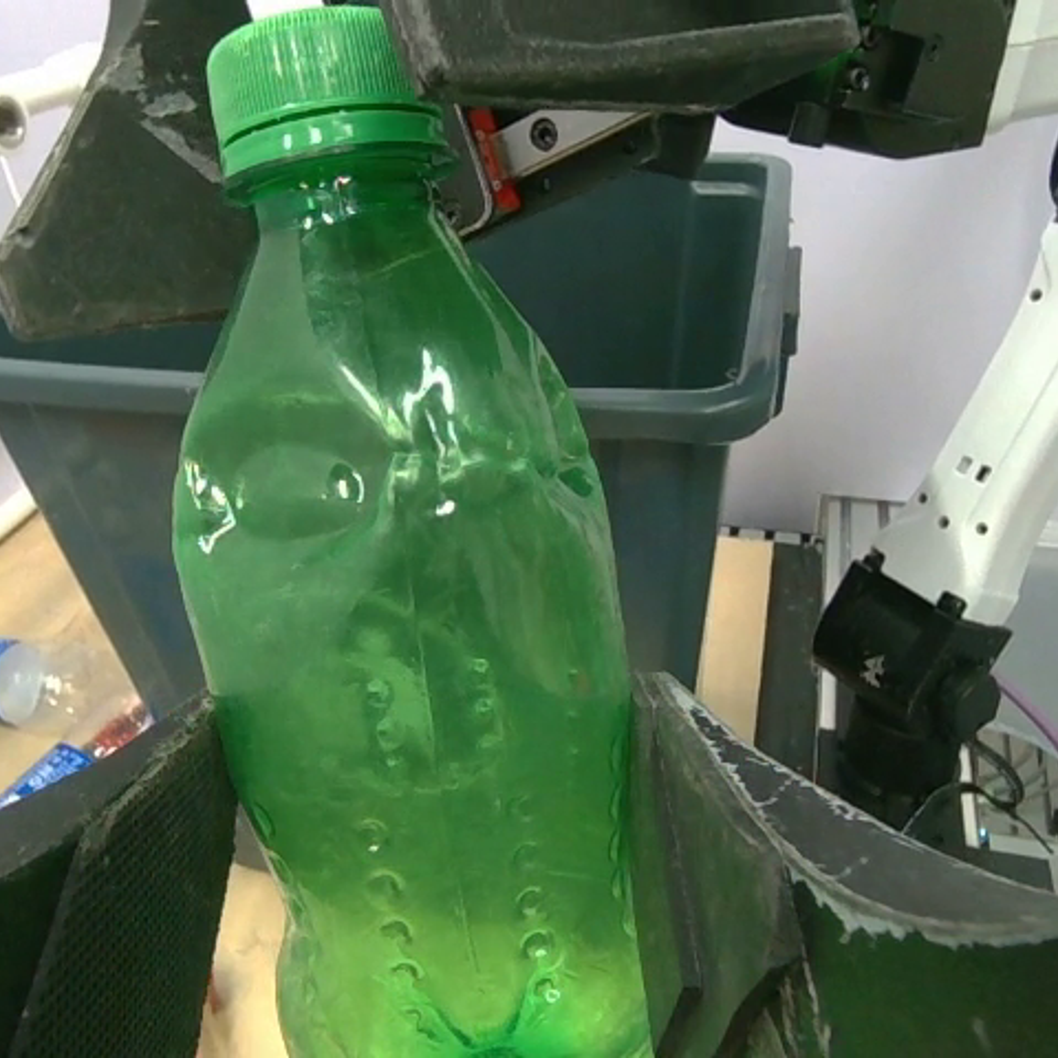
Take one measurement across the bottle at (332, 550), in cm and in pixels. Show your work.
Real size ≈ 5.8 cm
Edge pixels: (179, 571), (605, 514)
Apparent size = √((605 − 179)² + (571 − 514)²) = 430 px
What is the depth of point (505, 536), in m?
0.118
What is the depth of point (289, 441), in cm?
11.7
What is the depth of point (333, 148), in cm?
11.6
